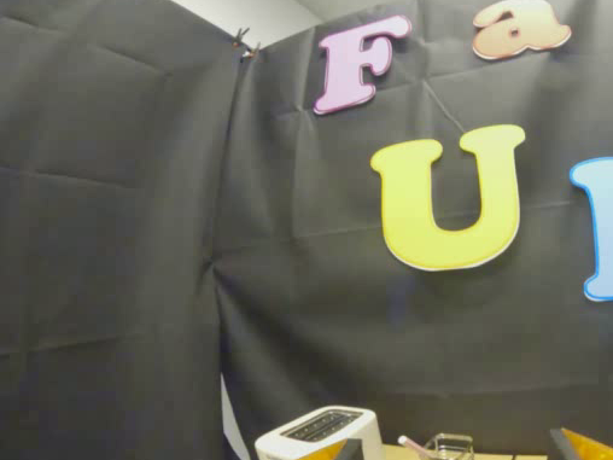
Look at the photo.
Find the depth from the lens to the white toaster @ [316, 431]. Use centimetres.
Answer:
Approx. 55.9 cm
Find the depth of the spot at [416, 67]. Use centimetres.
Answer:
Approx. 89.7 cm
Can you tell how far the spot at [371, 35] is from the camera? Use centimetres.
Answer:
Approx. 103.2 cm
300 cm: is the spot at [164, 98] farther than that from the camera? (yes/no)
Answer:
No
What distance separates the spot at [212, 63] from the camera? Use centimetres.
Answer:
Approx. 128.3 cm
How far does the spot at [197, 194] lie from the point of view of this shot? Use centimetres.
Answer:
Approx. 110.6 cm
